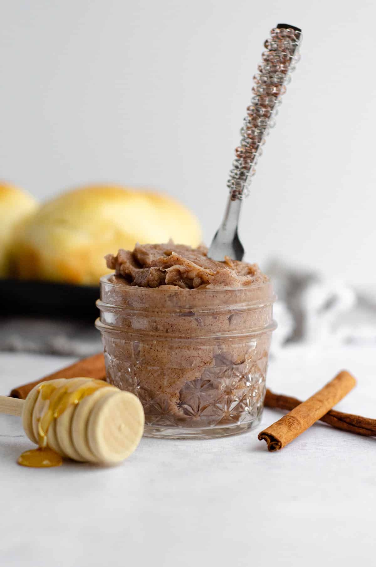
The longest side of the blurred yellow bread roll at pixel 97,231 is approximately 10 cm.
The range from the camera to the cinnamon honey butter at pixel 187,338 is 40 cm.
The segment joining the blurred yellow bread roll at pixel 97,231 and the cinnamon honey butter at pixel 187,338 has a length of 22 cm.
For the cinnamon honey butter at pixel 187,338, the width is 7 cm.
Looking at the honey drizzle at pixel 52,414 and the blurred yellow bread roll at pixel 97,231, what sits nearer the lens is the honey drizzle.
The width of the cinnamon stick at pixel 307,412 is 1 cm.
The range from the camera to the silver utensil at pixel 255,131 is 43 cm.
